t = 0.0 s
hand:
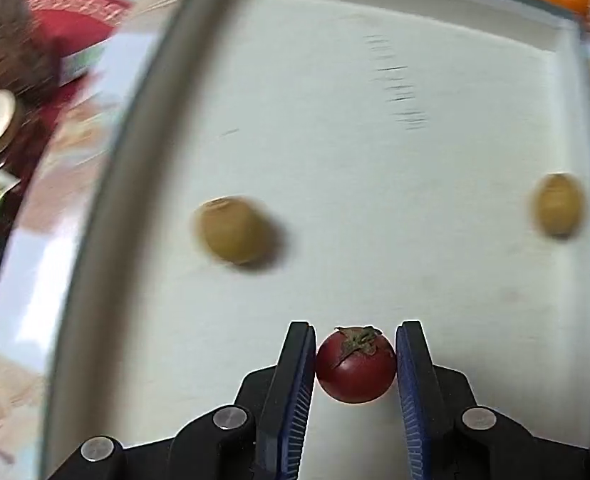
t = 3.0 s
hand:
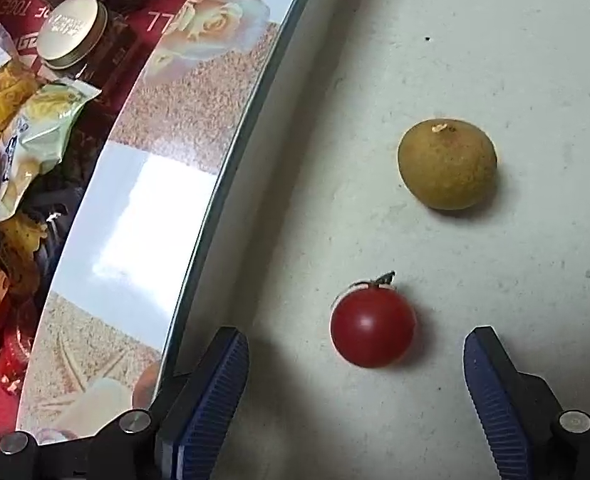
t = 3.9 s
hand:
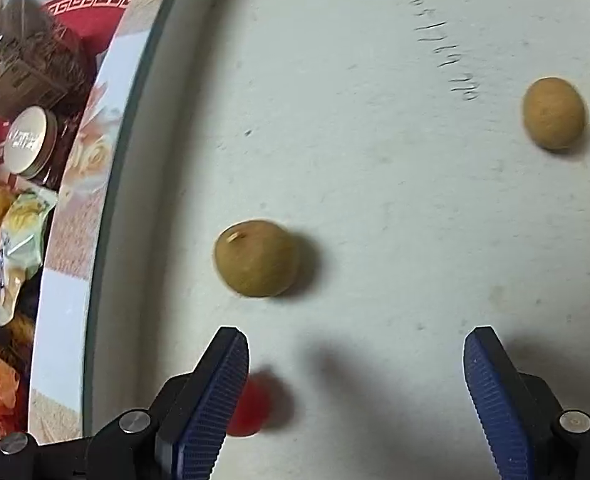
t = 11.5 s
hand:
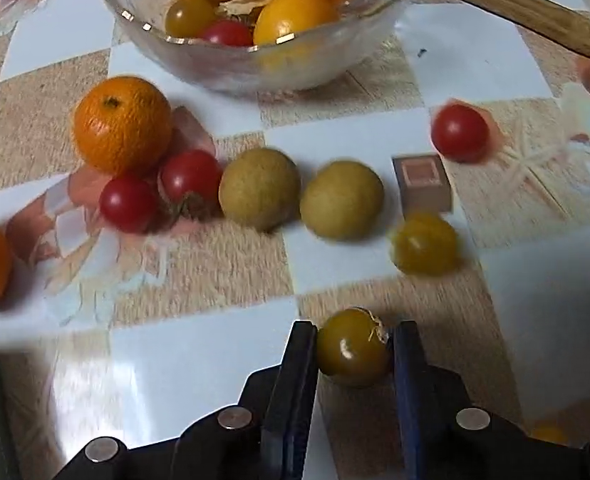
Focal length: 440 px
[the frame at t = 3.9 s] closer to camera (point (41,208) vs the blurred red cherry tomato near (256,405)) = The blurred red cherry tomato near (256,405).
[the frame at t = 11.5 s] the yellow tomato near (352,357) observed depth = 11.0 cm.
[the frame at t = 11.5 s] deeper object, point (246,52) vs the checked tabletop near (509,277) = The checked tabletop near (509,277).
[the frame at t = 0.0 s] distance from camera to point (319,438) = 16.1 cm.
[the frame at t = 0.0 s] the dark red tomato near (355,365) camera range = 11.3 cm.
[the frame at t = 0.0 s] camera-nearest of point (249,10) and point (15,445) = Point (15,445).
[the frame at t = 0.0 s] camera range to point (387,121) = 20.0 cm.
